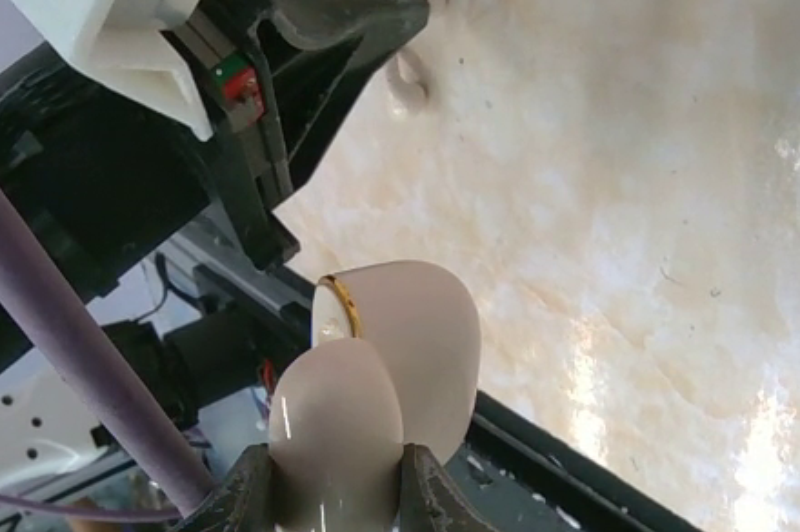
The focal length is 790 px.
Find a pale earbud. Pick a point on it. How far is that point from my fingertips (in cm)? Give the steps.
Where the fingertips would meet: at (343, 459), depth ≈ 14.9 cm
Pale earbud: at (333, 416), depth ≈ 12.7 cm
Forward = object depth − fingertip depth = 12.7 − 14.9 = -2.2 cm
Right of the fingertips ≈ -0.1 cm
Down from the fingertips ≈ -1.0 cm
Total distance = √(forward² + right² + down²) = √((-2.2)² + (-0.1)² + (-1.0)²) = 2.4 cm
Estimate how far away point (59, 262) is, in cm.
19.4
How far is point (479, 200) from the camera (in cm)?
30.4
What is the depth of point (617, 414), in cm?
28.7
